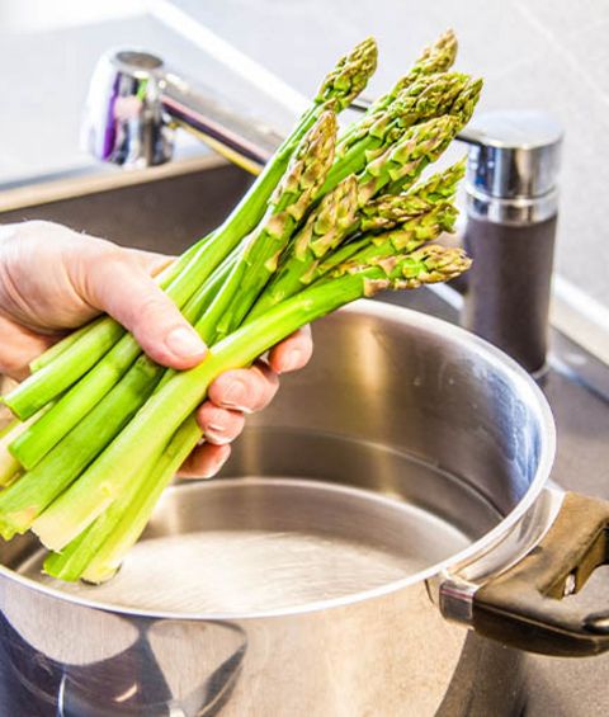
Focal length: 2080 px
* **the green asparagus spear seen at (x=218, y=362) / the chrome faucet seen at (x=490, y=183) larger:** The chrome faucet
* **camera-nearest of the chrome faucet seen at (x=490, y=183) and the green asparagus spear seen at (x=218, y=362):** The green asparagus spear
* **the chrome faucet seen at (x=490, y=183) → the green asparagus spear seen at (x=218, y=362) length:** 0.22 m
